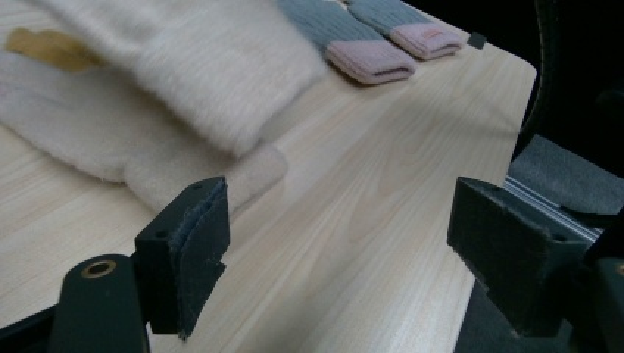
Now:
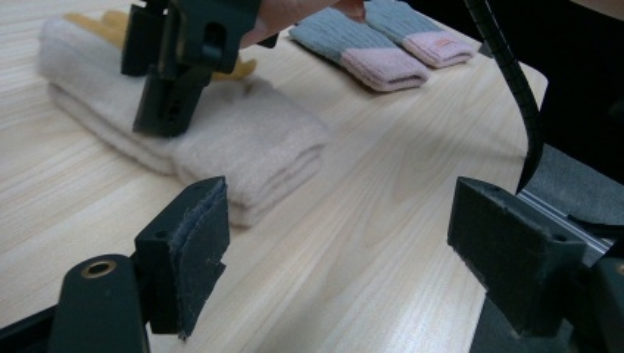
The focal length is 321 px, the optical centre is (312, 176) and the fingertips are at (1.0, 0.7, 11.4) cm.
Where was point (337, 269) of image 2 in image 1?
[320, 266]
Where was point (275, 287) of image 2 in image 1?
[256, 286]
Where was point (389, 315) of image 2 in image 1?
[373, 311]
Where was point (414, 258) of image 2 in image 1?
[399, 252]
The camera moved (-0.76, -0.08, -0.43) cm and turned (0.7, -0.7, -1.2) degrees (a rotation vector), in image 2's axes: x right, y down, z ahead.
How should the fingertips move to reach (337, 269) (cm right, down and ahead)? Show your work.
Match in image 1: (320, 266)
Lens distortion: small
With the camera's turn undone = (320, 266) rotated by (-0.7, 0.7, 1.2) degrees = (322, 270)
Disparity in x = 322 - 337 = -15 px
Pixels from centre = 322 - 312 = 10 px
Depth = (focal length × move right - pixels from centre × move ahead) / disparity = (321 × (-0.76) - 10 × (-0.43)) / (-15) = (-243.96 - (-4.3)) / (-15) = -239.66 / (-15) = 16.0 cm
Right of the camera = (x - centre x) × depth / focal length = (337 - 312) × 16.0 / 321 = 1.2 cm
Down from the camera = (y - centre y) × depth / focal length = (269 - 176) × 16.0 / 321 = 4.6 cm
From the fingertips = (right, down, depth) - fingertips = (1.2, 4.6, 16.0) - (1.0, 0.7, 11.4) = (0.2, 3.9, 4.6) cm
If I closed now, would that point be between the fingertips? no
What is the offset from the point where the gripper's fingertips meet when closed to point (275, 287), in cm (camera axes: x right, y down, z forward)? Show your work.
Match in image 1: (256, 286)
Lens distortion: small
With the camera's turn undone = (256, 286) rotated by (-0.7, 0.7, 1.2) degrees = (257, 289)
Disparity in x = 257 - 275 = -18 px
Pixels from centre = 257 - 312 = -55 px
Depth = (focal length × move right - pixels from centre × move ahead) / disparity = (321 × (-0.76) - (-55) × (-0.43)) / (-18) = (-243.96 - 23.65) / (-18) = -267.61 / (-18) = 14.9 cm
Right of the camera = (x - centre x) × depth / focal length = (275 - 312) × 14.9 / 321 = -1.7 cm
Down from the camera = (y - centre y) × depth / focal length = (287 - 176) × 14.9 / 321 = 5.2 cm
From the fingertips = (right, down, depth) - fingertips = (-1.7, 5.2, 14.9) - (1.0, 0.7, 11.4) = (-2.7, 4.5, 3.5) cm
If I closed now, would that point be between the fingertips? no
